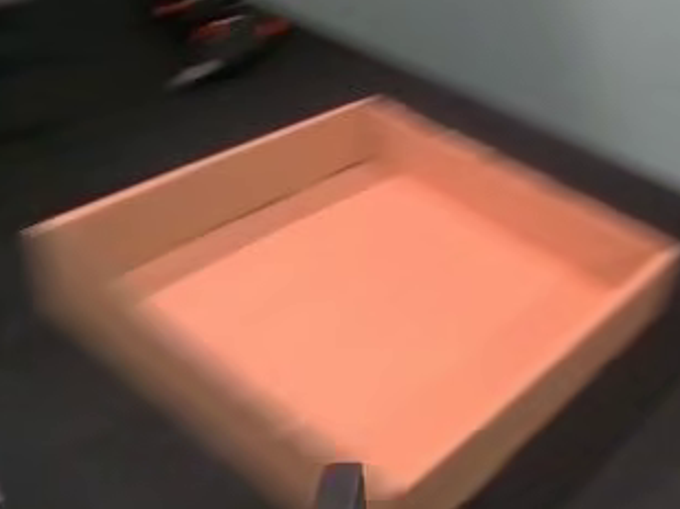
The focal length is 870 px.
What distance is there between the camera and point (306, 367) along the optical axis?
0.38 metres

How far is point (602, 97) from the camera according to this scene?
818mm

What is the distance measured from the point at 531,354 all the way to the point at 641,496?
0.281 feet

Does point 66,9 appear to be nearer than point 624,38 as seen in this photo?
Yes

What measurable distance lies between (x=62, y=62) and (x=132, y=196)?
9.28 inches

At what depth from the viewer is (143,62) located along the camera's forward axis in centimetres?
60.3

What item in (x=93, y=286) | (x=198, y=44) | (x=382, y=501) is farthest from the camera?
(x=198, y=44)

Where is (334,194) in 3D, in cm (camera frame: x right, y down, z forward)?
(-0.2, -3.4, 48.6)

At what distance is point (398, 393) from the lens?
0.37 meters

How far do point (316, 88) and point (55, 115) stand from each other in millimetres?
163

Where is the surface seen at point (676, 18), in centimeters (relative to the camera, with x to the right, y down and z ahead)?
(30.0, -21.1, 72.6)

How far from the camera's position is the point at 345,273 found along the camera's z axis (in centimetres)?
43.1

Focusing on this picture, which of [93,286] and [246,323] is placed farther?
[246,323]

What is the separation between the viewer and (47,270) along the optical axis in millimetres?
419

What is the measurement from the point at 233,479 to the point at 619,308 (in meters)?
0.17

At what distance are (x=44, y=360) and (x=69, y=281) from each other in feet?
0.11

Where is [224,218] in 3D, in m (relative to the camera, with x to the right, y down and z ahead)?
(-0.057, -0.019, 0.453)

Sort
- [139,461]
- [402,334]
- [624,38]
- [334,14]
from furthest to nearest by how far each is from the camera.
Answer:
[334,14]
[624,38]
[402,334]
[139,461]

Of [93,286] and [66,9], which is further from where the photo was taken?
[66,9]

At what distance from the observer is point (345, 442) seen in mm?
347

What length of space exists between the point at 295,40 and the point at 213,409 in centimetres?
38.4

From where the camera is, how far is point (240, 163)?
44.5 centimetres

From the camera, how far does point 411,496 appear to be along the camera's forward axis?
279mm
